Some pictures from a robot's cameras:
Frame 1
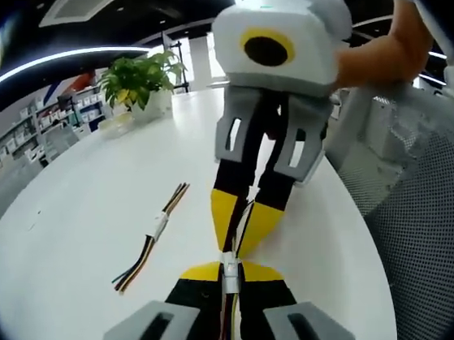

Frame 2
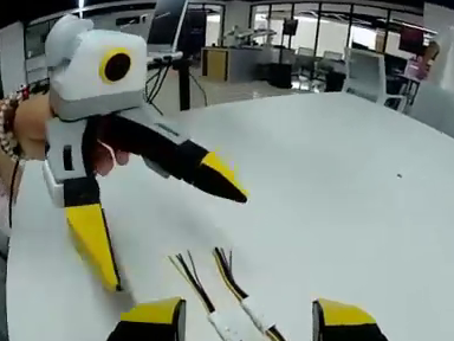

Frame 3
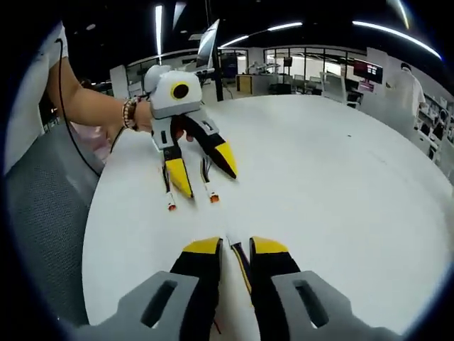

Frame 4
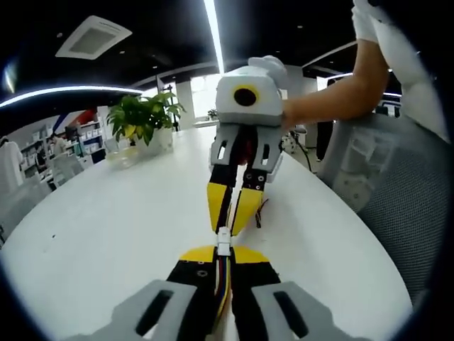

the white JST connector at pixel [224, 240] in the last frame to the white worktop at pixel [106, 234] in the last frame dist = 209 mm
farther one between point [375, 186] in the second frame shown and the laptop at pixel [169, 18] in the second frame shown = the laptop at pixel [169, 18] in the second frame shown
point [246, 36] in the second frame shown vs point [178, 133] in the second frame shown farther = point [246, 36] in the second frame shown
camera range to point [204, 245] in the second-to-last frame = 94 mm
